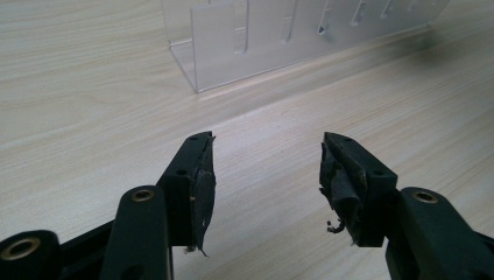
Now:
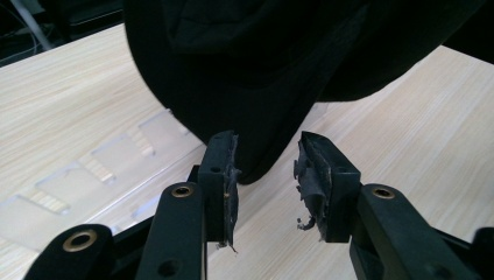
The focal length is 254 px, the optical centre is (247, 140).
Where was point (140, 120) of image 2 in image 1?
out of view
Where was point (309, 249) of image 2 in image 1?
[413, 106]
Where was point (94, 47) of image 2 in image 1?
out of view
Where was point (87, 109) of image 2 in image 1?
out of view
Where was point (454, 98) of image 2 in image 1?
out of view
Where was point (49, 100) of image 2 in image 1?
out of view
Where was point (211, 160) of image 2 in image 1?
on the gripper
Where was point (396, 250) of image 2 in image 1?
on the gripper
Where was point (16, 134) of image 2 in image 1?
out of view
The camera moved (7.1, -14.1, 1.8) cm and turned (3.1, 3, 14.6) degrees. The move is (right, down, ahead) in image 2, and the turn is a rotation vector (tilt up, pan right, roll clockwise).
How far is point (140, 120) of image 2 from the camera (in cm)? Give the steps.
Same point in image 1: out of view, so can't triangulate
Depth: about 29.9 cm
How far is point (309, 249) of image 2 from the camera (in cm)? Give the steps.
Same point in image 1: (413, 106)
Lens distortion: small
Without the rotation = (413, 106) rotated by (-3.1, -3, -14.6) degrees = (382, 83)
Shift in y = 83 - 249 = -166 px
Pixels from centre = 83 - 140 = -57 px
Depth = (focal length * move down - pixels from centre * move ahead) / shift = (254 * (-14.1) - (-57) * 1.8) / (-166) = (-3581.4 - (-102.6)) / (-166) = -3478.8 / (-166) = 21.0 cm
